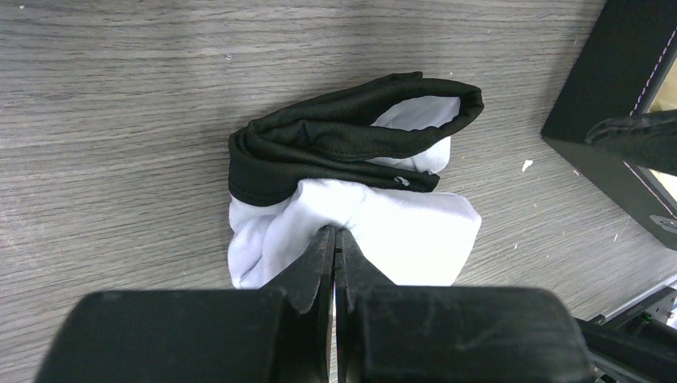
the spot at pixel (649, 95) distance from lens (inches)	7.4
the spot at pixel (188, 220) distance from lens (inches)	5.4
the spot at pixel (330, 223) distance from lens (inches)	5.4
